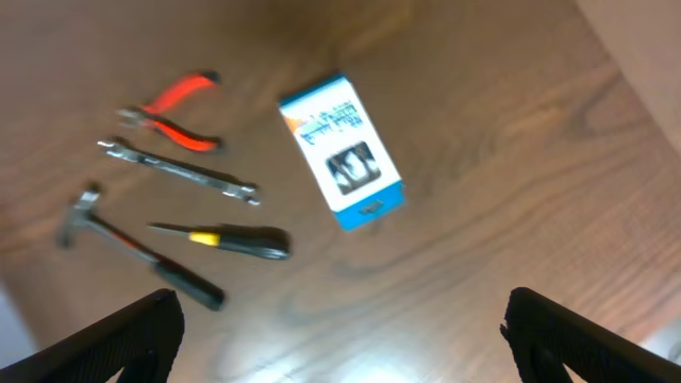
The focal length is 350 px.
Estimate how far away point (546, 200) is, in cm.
38.2
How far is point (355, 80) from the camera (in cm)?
37.6
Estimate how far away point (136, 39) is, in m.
0.36
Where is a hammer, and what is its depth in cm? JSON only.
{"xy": [197, 287], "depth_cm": 34.7}
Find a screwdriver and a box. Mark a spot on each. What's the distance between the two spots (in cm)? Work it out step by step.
Screwdriver: pixel (249, 243), depth: about 34.8 cm
Box: pixel (325, 115), depth: about 34.9 cm
Difference in the image plane: about 14.9 cm
Depth difference = 34.9 - 34.8 = 0.1 cm
Total distance = sqrt(difference in the image plane^2 + depth difference^2) = sqrt(14.9^2 + 0.1^2) = 14.9 cm
